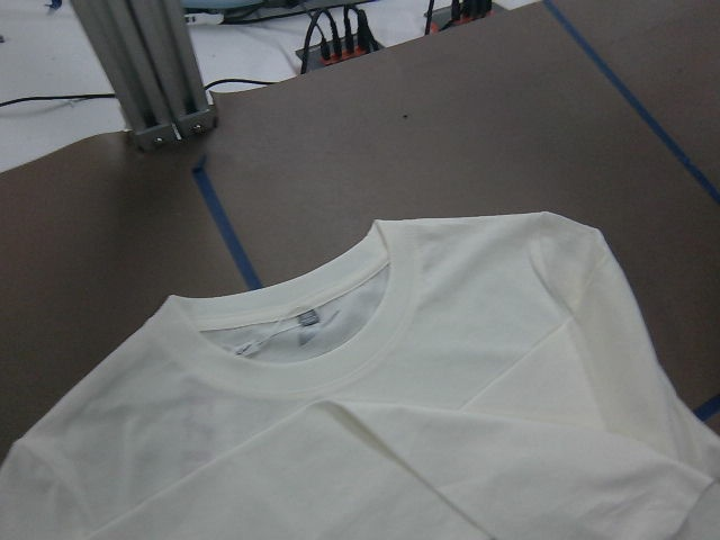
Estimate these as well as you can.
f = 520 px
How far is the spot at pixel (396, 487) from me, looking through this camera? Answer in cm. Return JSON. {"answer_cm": 34.6}
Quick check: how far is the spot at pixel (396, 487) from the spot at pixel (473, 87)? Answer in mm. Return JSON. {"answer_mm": 352}
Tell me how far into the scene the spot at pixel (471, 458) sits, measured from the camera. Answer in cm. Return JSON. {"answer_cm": 35.4}
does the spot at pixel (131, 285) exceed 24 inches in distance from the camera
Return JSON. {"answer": false}
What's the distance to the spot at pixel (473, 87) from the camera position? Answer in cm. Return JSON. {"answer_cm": 48.4}
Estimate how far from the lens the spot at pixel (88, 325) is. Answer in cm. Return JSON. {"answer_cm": 38.8}
